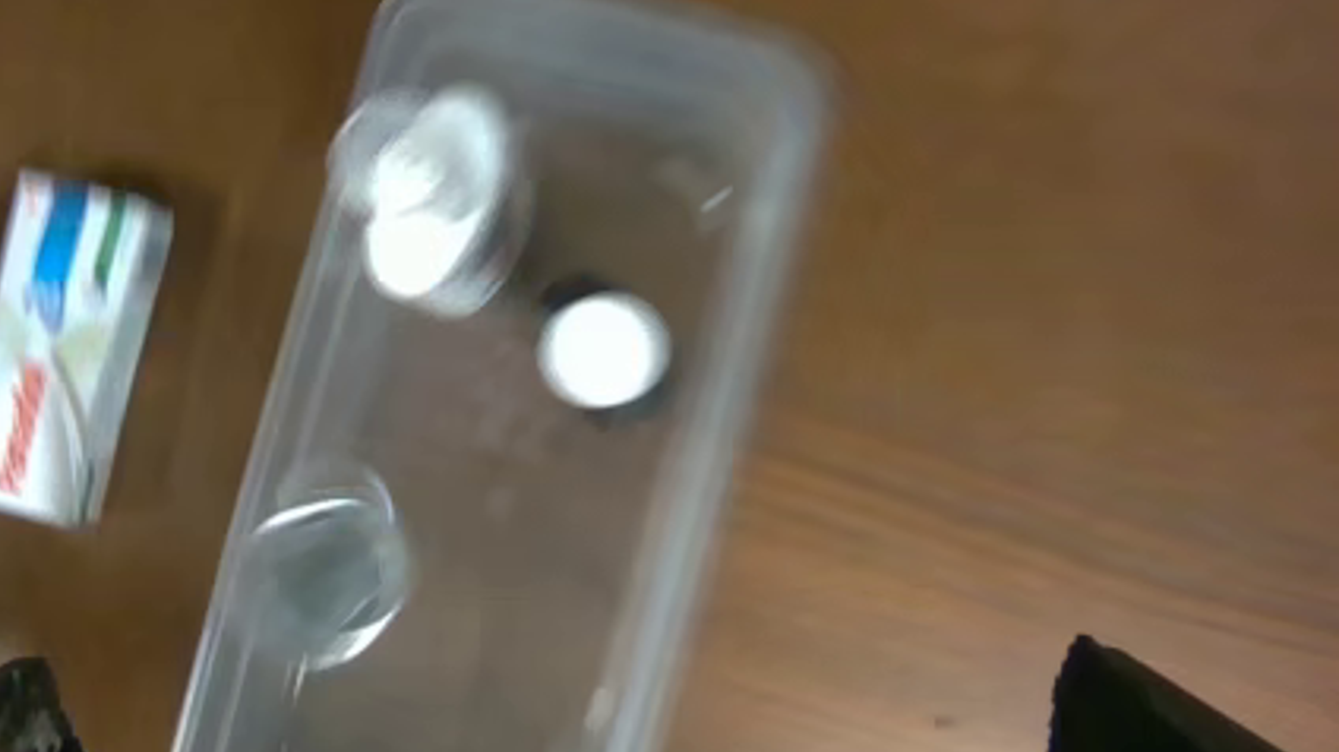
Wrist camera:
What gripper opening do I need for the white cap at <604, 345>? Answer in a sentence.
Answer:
The breadth of the white cap at <604, 345> is about 35 millimetres.
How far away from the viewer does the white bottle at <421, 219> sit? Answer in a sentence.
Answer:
The white bottle at <421, 219> is at a depth of 292 millimetres.
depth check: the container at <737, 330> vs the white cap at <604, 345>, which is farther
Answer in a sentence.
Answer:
Comparing the white cap at <604, 345> and the container at <737, 330>, the more distant object is the container.
